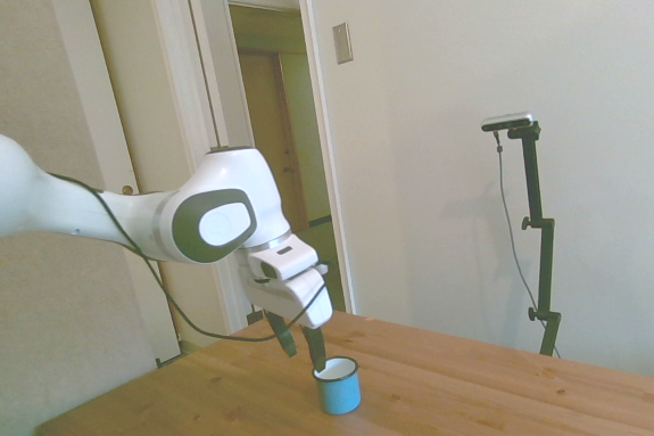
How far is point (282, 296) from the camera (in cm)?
64.9
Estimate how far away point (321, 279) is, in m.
0.618
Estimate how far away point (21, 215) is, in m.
0.419
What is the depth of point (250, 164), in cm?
59.2
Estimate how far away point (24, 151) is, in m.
0.422
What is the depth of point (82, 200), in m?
0.539
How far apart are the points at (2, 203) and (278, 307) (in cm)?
36.2
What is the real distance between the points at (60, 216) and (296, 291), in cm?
28.6
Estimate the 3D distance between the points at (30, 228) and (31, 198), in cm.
5.9
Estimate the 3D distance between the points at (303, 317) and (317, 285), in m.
0.052
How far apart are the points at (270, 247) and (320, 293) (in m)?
0.093
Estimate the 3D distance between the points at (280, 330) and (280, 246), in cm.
17.5
